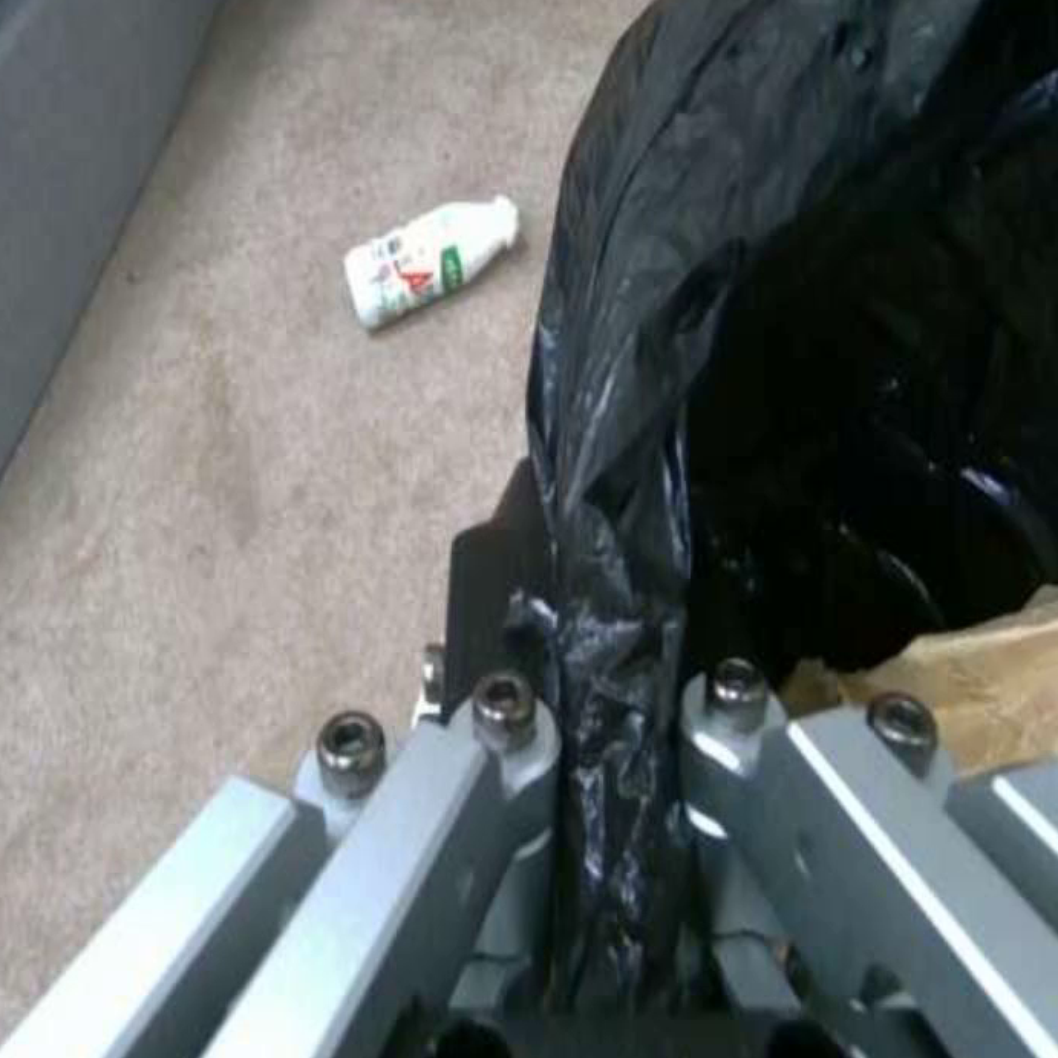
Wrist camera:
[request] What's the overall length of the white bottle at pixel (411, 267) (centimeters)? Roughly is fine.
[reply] 15 cm
